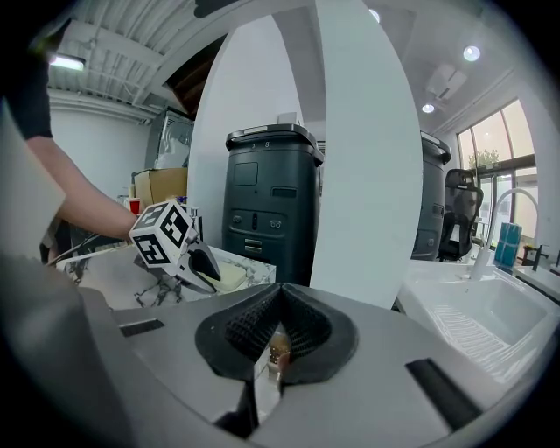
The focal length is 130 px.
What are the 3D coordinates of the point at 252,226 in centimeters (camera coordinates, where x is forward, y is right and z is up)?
(70.1, -15.6, -3.1)

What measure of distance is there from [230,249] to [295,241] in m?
0.403

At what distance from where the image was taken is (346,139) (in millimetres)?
227

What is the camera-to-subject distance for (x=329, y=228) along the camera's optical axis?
10.36 inches

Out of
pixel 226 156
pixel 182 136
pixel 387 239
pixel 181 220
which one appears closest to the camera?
pixel 181 220

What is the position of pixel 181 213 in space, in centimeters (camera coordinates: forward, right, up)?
(20.1, -17.6, 1.3)

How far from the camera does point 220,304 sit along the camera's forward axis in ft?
0.232

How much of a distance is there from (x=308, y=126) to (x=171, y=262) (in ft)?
20.952

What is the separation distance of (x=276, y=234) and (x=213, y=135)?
815mm

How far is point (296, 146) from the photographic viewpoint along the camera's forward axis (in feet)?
1.971

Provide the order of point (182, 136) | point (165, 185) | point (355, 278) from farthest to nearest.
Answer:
1. point (182, 136)
2. point (165, 185)
3. point (355, 278)

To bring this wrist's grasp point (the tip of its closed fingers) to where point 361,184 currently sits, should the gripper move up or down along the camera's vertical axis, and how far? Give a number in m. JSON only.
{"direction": "up", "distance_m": 0.124}

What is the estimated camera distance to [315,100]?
3635 millimetres

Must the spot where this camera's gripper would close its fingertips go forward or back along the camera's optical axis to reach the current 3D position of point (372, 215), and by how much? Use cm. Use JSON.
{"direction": "forward", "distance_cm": 12.3}

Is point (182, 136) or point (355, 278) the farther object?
point (182, 136)

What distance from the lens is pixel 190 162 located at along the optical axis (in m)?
0.726

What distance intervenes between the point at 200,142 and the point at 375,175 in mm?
947

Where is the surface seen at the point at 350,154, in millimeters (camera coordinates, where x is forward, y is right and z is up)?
(229, 137, 131)

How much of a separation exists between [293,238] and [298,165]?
0.362 meters

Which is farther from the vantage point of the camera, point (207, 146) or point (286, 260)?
point (207, 146)

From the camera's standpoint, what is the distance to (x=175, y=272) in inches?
7.26

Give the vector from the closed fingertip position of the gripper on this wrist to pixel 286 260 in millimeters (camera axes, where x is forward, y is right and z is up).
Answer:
(568, 34, -156)

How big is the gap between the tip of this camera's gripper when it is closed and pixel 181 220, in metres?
0.197

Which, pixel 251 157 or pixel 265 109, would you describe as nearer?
pixel 251 157

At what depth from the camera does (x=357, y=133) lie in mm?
217

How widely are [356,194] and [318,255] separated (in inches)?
5.89

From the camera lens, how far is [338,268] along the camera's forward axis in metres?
0.264
